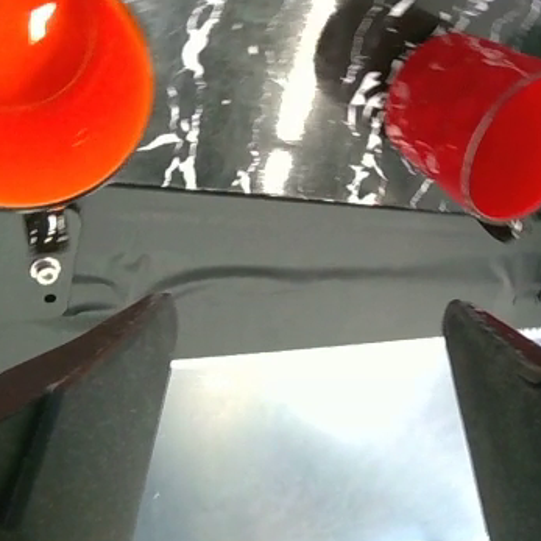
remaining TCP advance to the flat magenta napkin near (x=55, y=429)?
not in frame
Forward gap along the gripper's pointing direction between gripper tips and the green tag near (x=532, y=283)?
not in this picture
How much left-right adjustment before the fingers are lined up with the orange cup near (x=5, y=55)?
left 131 mm
